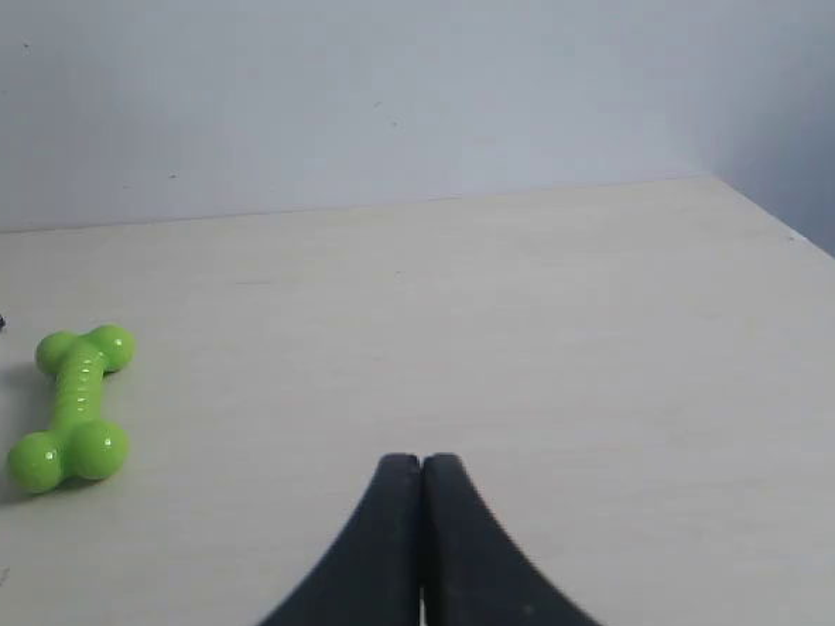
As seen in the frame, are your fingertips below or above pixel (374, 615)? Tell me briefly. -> The fingertips appear above pixel (374, 615) in the frame.
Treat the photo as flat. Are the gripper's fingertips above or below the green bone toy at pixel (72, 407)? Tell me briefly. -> The gripper's fingertips appear below the green bone toy at pixel (72, 407) in the photo.
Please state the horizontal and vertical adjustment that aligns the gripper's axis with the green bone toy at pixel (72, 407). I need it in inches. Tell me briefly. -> It's 7.3 inches to the left and 4.3 inches down.
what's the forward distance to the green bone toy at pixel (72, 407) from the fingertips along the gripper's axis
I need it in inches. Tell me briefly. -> About 9.6 inches along the axis.
